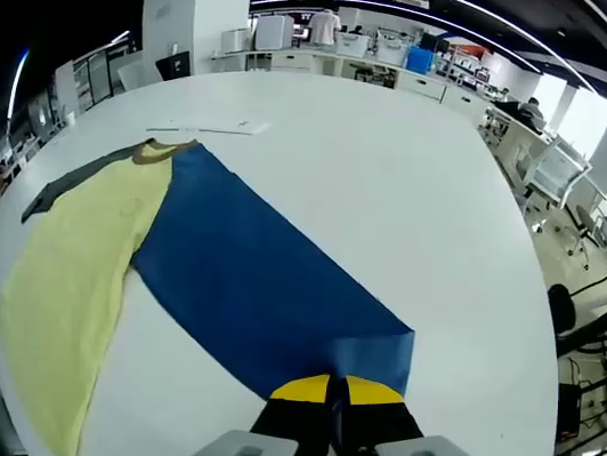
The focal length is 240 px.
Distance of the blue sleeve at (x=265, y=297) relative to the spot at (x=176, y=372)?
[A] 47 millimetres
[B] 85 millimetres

B

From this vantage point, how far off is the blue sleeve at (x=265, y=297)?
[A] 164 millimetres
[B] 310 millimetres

A

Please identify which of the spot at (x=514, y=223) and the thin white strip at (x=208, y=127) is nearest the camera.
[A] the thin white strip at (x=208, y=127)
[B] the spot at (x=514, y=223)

B

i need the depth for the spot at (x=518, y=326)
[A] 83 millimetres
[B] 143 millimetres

B

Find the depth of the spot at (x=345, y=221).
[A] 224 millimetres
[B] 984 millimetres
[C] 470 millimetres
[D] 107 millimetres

A

